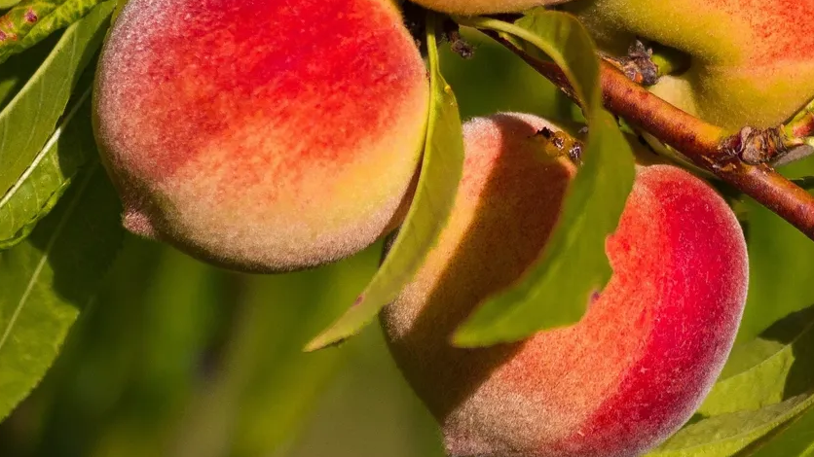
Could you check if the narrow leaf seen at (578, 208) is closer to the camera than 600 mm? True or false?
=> true
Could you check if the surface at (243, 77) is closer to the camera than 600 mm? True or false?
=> true
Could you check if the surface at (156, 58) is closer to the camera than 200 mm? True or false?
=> false
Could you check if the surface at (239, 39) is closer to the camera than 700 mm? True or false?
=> true
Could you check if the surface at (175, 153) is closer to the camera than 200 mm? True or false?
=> false
